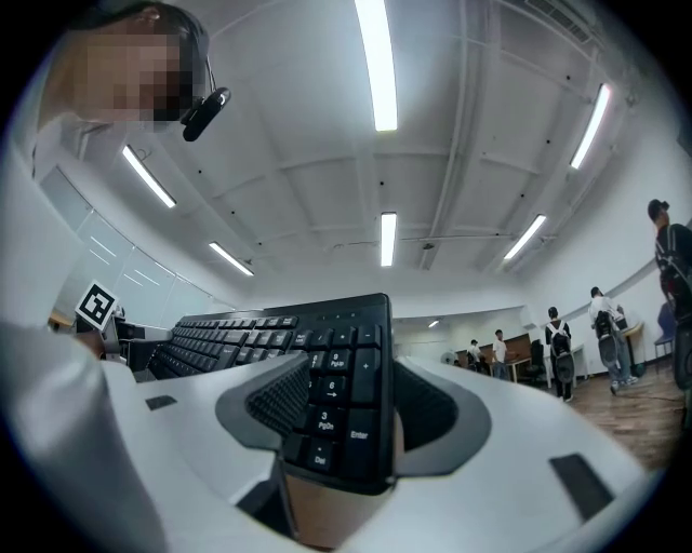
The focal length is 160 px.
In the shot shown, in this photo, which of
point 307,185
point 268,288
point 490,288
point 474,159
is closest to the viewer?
point 474,159

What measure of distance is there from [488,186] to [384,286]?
2.733 m

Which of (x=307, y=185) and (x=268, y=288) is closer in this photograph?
(x=307, y=185)

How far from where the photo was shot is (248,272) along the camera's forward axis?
3.058 m

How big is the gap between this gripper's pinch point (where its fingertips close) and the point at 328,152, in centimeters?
259.2

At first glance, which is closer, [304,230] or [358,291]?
[304,230]

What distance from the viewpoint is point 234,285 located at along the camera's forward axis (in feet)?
13.204

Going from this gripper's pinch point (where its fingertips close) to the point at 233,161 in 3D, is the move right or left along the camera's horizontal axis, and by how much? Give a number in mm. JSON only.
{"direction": "left", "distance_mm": 1799}

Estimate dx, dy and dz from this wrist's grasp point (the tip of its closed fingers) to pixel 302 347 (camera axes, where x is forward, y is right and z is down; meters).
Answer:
(0.012, -0.030, 0.002)

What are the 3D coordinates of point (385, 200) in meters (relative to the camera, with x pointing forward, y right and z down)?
(2.565, 0.601, -1.275)

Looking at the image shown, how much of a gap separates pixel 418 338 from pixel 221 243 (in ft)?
19.113

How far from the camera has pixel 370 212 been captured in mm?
2778

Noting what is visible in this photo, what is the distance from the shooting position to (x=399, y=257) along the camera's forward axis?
376.6 cm

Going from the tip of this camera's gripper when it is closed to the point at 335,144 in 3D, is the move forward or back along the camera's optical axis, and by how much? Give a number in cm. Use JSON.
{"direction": "forward", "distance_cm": 174.6}

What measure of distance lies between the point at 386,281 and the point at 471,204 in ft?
7.463

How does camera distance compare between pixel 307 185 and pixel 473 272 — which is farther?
pixel 473 272

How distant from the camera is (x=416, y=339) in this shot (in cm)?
438.9

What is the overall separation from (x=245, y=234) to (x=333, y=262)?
2175 millimetres

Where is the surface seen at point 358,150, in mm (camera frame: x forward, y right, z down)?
(1890, 118, -1702)

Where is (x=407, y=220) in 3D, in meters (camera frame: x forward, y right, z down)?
(2.890, 1.080, -1.040)

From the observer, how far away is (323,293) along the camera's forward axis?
380.2 cm

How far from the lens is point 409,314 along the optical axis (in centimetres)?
314.6

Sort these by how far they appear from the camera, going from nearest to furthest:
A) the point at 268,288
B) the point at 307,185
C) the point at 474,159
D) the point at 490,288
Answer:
the point at 474,159 < the point at 307,185 < the point at 490,288 < the point at 268,288

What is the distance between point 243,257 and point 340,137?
11.638 ft

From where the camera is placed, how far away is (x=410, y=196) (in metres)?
2.442

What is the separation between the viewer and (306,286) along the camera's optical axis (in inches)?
157.55

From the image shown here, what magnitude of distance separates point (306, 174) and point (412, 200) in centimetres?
177.1
